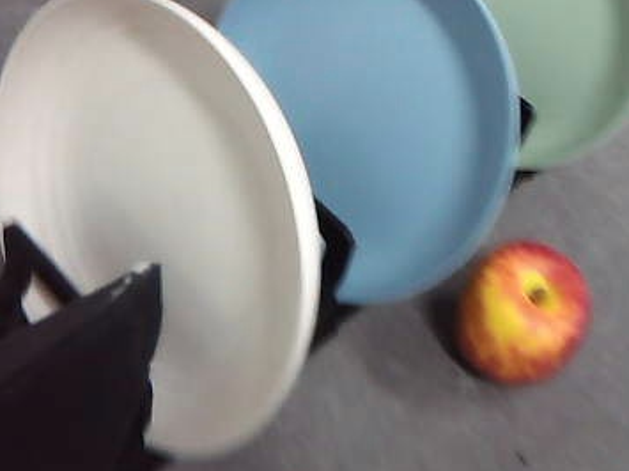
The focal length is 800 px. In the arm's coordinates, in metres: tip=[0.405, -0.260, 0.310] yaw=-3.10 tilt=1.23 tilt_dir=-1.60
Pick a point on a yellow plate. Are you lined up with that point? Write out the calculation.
Yellow plate: at (124, 179)
Where the gripper would land if lowered vertically: below the image
Error right in the image ≈ -0.112 m
Error up in the image ≈ 0.192 m
Image right, in the arm's axes = (cos(yaw), sin(yaw)) = (cos(-3.10), sin(-3.10)) = (-0.999, -0.042)
Image up, in the arm's axes = (-sin(yaw), cos(yaw)) = (0.042, -0.999)
Move = error right · image right + error up · image up = -0.112 · (-0.999, -0.042) + 0.192 · (0.042, -0.999) = (0.120, -0.187) m
Goal = tip + move = (0.405, -0.260) + (0.120, -0.187) = (0.525, -0.447) m
Length of the move = √(0.120² + (-0.187)²) = 0.222 m
Lined up (within 0.02 m)? 0.222 ≥ 0.02, so no
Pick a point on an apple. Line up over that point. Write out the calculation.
Apple: at (525, 312)
Where the gripper would land if lowered vertically: below the image
Error right in the image ≈ 0.097 m
Error up in the image ≈ 0.179 m
Image right, in the arm's axes = (cos(yaw), sin(yaw)) = (cos(-3.10), sin(-3.10)) = (-0.999, -0.042)
Image up, in the arm's axes = (-sin(yaw), cos(yaw)) = (0.042, -0.999)
Move = error right · image right + error up · image up = 0.097 · (-0.999, -0.042) + 0.179 · (0.042, -0.999) = (-0.089, -0.183) m
Goal = tip + move = (0.405, -0.260) + (-0.089, -0.183) = (0.316, -0.443) m
Length of the move = √((-0.089)² + (-0.183)²) = 0.203 m
Lined up before moving (within 0.02 m)? 0.203 ≥ 0.02, so no
